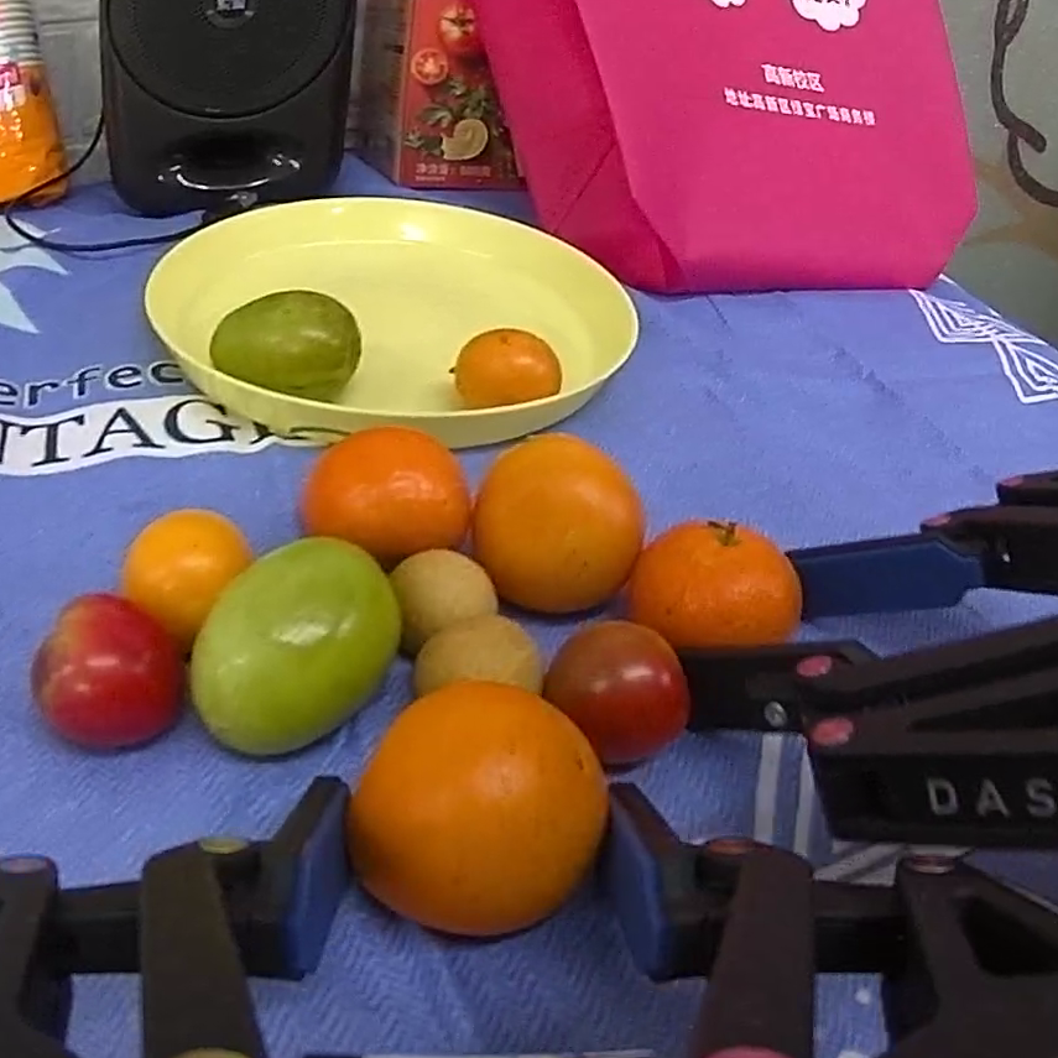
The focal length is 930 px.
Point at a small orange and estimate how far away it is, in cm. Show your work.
Location: (506, 366)
Edges: (451, 376), (557, 358)
Span in pixels = √((557 − 451)² + (376 − 358)²) = 108 px
Actual span ≈ 3.4 cm
Depth = focal length × actual span ÷ span in pixels = 930 × 3.4 ÷ 108 = 29.3 cm
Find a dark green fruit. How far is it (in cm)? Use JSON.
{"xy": [287, 342], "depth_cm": 27.1}
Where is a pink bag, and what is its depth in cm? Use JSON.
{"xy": [725, 14], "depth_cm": 39.9}
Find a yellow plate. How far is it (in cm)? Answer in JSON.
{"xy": [503, 259], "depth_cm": 39.0}
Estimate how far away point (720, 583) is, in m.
0.202
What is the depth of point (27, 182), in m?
0.406
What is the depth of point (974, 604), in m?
0.242
